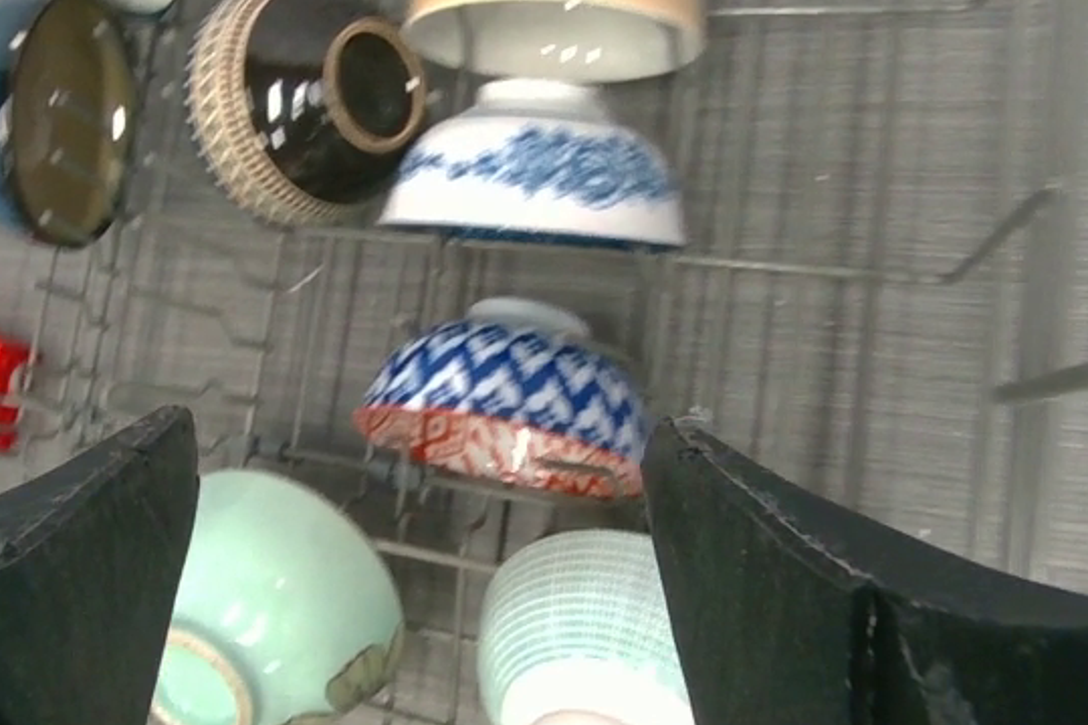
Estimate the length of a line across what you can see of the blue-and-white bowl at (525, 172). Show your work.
Real size: about 9.0 cm
Edges: (411, 152), (667, 170)
Size in pixels = sqrt((667 - 411)^2 + (170 - 152)^2) = 257 px
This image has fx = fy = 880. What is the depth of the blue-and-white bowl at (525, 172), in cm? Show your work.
Depth = focal length * real size / size in pixels = 880 * 9.0 / 257 = 30.8 cm
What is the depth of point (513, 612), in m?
0.30
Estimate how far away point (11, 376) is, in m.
0.51
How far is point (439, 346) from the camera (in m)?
0.30
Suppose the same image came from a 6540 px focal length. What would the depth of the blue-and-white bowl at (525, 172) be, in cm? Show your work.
Depth = focal length * real size / size in pixels = 6540 * 9.0 / 257 = 229.0 cm
